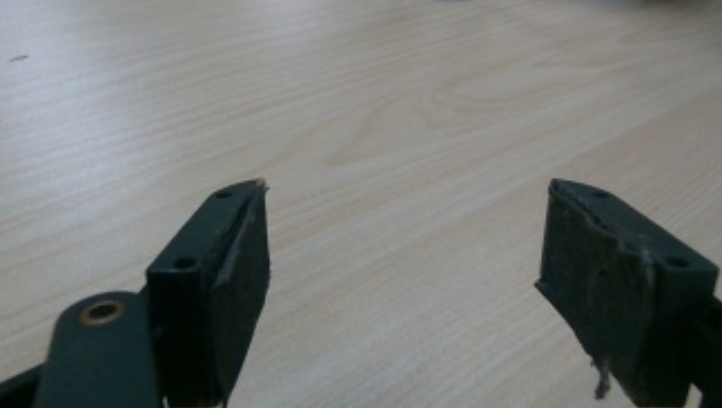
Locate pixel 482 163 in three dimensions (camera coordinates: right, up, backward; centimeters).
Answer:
(5.5, 1.8, -21.6)

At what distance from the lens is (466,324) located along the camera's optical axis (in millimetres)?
157

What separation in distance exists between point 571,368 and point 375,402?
0.06 meters

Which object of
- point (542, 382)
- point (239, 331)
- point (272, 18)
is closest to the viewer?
point (239, 331)

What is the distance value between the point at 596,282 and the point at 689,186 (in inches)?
6.91

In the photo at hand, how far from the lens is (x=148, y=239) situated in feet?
0.56

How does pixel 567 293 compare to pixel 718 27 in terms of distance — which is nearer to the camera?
pixel 567 293

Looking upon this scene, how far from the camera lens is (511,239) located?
18.5cm

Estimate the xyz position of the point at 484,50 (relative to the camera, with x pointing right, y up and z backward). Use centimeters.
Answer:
(7.7, 9.6, -29.7)

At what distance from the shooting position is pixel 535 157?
0.22 m

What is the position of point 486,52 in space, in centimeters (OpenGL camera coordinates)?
(7.8, 9.4, -29.5)

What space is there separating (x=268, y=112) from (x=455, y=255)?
113 mm

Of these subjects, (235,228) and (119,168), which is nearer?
(235,228)

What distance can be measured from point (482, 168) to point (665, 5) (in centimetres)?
29.6

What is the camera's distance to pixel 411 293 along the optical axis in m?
0.16

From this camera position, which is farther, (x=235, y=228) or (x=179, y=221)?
(x=179, y=221)

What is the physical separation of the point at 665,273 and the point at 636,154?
191mm

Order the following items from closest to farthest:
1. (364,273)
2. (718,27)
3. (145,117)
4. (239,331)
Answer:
(239,331)
(364,273)
(145,117)
(718,27)

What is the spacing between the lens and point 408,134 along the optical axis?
0.744ft

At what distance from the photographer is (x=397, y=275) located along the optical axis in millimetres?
169

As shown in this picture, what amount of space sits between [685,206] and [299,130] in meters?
0.17

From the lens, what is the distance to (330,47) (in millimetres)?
282

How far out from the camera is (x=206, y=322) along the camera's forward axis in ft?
0.23
